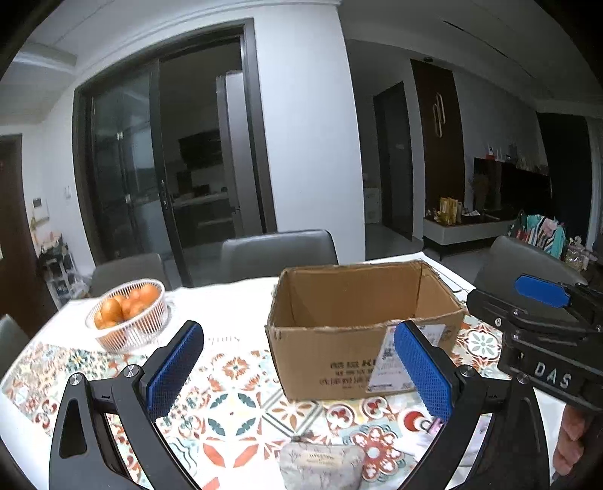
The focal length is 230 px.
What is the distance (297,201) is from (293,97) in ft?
2.222

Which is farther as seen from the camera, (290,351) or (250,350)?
(250,350)

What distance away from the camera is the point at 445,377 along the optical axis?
62 millimetres

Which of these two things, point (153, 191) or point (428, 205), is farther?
point (428, 205)

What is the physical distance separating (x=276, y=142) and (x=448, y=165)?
2125 millimetres

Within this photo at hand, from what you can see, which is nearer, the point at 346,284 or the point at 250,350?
the point at 346,284

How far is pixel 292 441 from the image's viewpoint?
0.752 ft

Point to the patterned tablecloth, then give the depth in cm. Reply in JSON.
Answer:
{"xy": [241, 407], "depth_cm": 28.9}

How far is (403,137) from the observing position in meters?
2.467

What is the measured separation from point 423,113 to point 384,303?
2.577m

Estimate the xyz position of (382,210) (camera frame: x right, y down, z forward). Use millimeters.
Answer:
(1361, -744, 3568)

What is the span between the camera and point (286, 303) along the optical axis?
1.145 feet

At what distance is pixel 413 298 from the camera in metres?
0.366

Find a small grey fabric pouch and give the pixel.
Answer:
(322, 466)

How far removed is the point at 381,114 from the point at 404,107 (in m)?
0.675

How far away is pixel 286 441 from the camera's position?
23.3 cm

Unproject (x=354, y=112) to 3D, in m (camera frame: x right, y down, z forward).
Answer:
(0.353, -0.923, 1.251)

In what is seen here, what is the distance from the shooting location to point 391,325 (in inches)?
8.71

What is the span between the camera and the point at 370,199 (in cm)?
349.3
